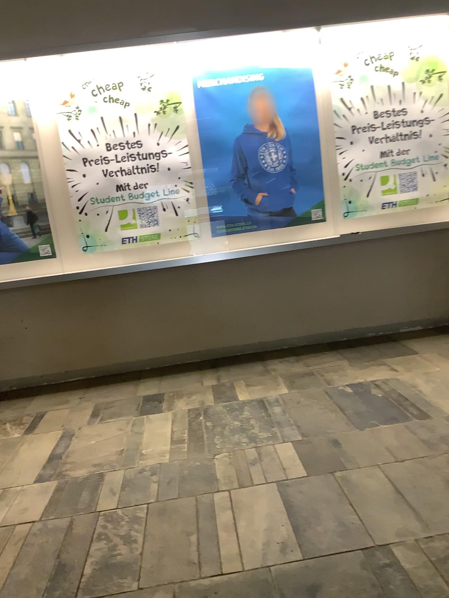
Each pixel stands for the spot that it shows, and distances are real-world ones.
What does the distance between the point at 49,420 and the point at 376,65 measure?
10.3 feet

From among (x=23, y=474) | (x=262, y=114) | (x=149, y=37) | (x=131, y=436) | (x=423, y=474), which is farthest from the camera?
(x=262, y=114)

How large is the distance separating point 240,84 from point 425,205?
158cm

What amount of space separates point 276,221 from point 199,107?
0.95m

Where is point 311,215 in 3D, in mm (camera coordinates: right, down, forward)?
(627, -555, 3566)

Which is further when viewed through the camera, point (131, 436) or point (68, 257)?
point (68, 257)

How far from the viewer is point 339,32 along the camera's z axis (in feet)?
11.0

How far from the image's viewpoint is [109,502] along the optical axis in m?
1.91

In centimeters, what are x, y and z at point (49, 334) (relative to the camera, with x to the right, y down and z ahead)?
(-124, 30, 356)

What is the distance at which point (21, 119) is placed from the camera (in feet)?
10.9

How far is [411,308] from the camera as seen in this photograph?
3775 millimetres

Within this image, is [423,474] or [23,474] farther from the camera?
[23,474]

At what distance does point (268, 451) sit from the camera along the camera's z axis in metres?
2.17

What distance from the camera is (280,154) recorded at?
349 cm

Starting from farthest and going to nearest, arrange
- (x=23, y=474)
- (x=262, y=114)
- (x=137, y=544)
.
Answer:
(x=262, y=114) → (x=23, y=474) → (x=137, y=544)

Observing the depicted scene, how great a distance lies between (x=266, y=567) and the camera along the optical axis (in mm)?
1461

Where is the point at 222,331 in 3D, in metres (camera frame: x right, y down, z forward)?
(-0.01, 0.29, 3.68)

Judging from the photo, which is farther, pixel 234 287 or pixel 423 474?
pixel 234 287

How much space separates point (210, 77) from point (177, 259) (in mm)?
1251

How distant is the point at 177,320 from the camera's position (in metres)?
3.64

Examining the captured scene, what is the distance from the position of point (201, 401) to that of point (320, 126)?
81.0 inches

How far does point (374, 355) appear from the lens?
3.30 metres

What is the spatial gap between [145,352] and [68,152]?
1.50 metres
